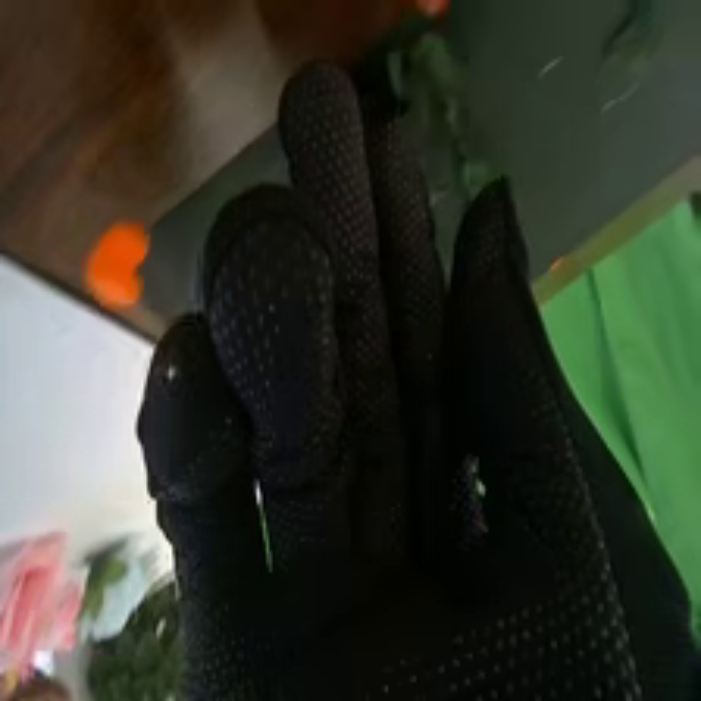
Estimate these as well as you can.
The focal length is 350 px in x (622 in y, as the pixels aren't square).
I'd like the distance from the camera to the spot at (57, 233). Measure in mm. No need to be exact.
99
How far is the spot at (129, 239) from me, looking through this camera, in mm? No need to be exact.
111
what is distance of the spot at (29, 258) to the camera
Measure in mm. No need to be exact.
99
